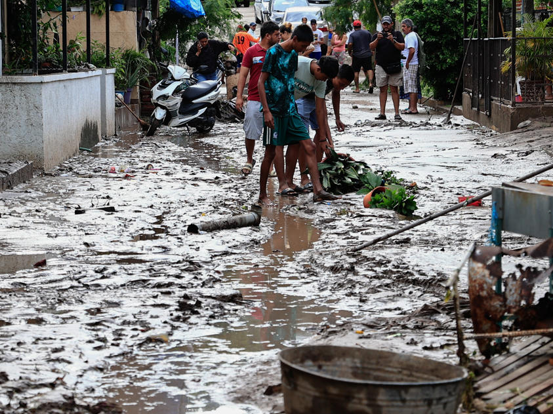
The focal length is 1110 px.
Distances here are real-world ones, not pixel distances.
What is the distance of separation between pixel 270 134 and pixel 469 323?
5712mm

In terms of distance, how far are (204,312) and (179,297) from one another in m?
0.39

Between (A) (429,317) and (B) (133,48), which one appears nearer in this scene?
(A) (429,317)

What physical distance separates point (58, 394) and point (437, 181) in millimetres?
9046

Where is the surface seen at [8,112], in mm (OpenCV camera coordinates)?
(-3237, -1138, 13613)

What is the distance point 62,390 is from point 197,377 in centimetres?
71

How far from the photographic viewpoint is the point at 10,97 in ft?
44.5

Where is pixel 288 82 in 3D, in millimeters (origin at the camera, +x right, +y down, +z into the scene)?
(123, -1276, 11439)

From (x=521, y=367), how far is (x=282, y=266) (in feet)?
11.7

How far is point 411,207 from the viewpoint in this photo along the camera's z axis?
429 inches

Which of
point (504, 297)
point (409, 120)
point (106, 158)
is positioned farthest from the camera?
point (409, 120)

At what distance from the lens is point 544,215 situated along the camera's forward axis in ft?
18.2

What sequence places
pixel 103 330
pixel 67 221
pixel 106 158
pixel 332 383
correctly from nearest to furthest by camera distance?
1. pixel 332 383
2. pixel 103 330
3. pixel 67 221
4. pixel 106 158

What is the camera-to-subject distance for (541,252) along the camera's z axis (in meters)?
5.24

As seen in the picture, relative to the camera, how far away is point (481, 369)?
539 centimetres

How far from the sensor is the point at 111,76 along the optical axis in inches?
784

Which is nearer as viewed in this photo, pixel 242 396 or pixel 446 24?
pixel 242 396

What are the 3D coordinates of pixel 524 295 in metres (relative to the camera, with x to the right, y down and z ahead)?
(1.18, 0.42, 5.27)

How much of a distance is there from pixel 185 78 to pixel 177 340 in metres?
15.3

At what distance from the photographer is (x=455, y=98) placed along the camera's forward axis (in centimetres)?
2684

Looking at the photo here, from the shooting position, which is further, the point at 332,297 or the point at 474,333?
the point at 332,297

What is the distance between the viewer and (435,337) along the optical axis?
628 cm

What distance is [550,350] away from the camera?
538 centimetres
